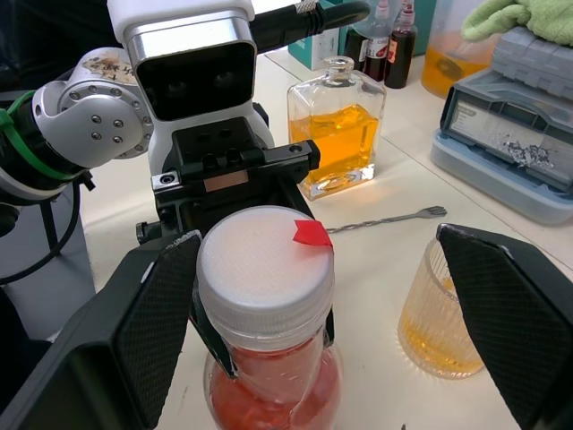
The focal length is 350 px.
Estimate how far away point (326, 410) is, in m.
0.144
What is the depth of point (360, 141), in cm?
37.3
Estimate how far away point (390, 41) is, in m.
0.564
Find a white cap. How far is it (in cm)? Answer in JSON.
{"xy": [265, 282], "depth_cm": 9.0}
